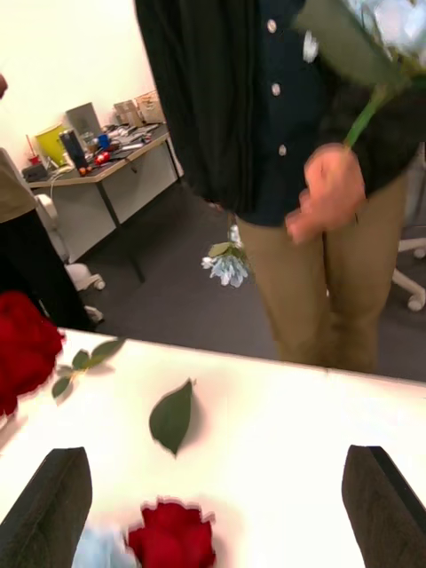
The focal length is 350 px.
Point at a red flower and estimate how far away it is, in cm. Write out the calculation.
Position in the image: (164, 535)
Edges: (129, 534), (211, 534)
Apparent size = 211 - 129 = 82 px
Actual size ≈ 7.7 cm
Distance = focal length * actual size / apparent size = 350 * 7.7 / 82 = 32.9 cm
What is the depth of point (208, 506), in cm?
38.6
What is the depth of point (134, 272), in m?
2.39
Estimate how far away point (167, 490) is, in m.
0.41
